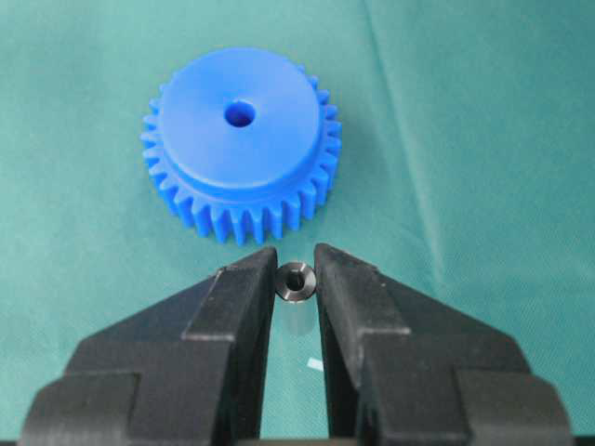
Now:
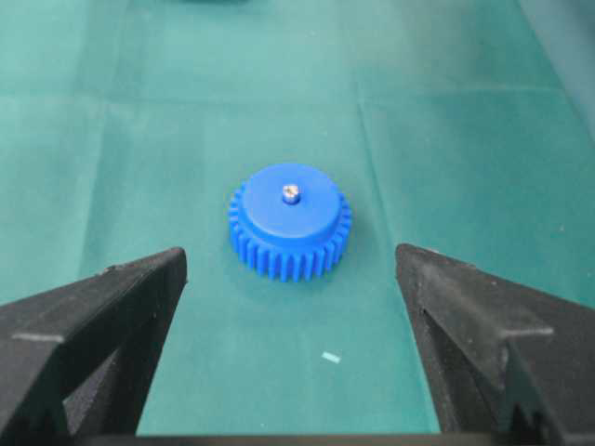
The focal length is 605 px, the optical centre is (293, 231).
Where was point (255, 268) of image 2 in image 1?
[194, 228]
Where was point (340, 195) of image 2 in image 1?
[323, 97]
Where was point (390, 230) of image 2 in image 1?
[402, 142]
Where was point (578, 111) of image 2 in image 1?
out of view
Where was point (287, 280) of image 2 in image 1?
[246, 241]
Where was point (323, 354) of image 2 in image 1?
[310, 361]
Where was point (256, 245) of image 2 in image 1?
[188, 200]
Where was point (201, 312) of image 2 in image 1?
[118, 308]
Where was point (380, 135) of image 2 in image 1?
out of view
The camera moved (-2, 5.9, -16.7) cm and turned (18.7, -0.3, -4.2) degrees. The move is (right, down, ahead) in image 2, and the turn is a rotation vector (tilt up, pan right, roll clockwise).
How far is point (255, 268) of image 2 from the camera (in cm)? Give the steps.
Same point in image 1: (194, 228)
Lens distortion: small
Corrected for the turn = (194, 228) rotated by (-18.7, 0.3, 4.2) degrees = (185, 424)
Disparity in y = 424 − 268 = 156 px
Pixels from centre = 424 − 231 = 193 px
Depth = (focal length × move down − pixels from centre × move ahead) ÷ disparity = (605 × 5.9 − 193 × (-16.7)) ÷ 156 = (3569.5 − (-3223.1)) ÷ 156 = 6792.6 ÷ 156 = 43.5 cm
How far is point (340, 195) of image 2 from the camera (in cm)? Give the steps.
Same point in image 1: (323, 97)
Lens distortion: small
Corrected for the turn = (323, 97) rotated by (-18.7, 0.3, 4.2) degrees = (328, 299)
Disparity in y = 299 − 195 = 104 px
Pixels from centre = 299 − 231 = 68 px
Depth = (focal length × move down − pixels from centre × move ahead) ÷ disparity = (605 × 5.9 − 68 × (-16.7)) ÷ 104 = (3569.5 − (-1135.6)) ÷ 104 = 4705.1 ÷ 104 = 45.2 cm
